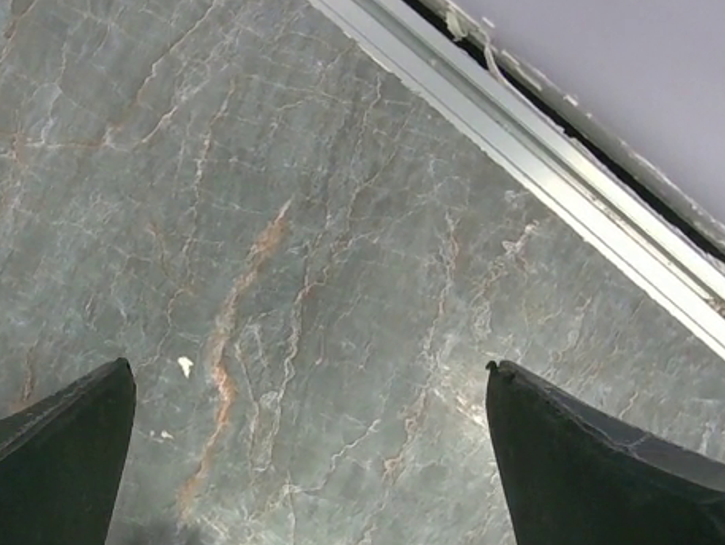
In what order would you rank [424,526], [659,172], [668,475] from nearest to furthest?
[668,475] → [424,526] → [659,172]

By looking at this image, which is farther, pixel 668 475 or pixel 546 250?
pixel 546 250

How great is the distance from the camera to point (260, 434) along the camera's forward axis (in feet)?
1.03

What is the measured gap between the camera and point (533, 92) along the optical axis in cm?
37.4

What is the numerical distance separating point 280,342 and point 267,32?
160mm

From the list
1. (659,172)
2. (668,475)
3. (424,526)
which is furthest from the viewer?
(659,172)

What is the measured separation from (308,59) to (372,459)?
20.7 centimetres

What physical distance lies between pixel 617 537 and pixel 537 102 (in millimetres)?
324

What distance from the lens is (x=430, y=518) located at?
30.9 centimetres

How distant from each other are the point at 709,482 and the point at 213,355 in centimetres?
26.4

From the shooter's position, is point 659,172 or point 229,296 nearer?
point 229,296

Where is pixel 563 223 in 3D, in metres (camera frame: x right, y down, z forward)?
(0.099, -0.024, 0.317)

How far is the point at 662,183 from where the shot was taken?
1.190 feet

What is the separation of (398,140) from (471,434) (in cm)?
15.3

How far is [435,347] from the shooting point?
0.32m

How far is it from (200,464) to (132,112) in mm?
188

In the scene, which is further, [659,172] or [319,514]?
[659,172]

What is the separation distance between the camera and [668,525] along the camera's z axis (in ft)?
0.25

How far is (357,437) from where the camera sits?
0.31m

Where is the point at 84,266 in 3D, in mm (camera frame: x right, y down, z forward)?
(-147, -4, 319)

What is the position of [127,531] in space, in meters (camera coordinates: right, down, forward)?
(-0.124, 0.137, 0.310)

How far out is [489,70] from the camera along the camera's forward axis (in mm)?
375

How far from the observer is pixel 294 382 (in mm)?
314
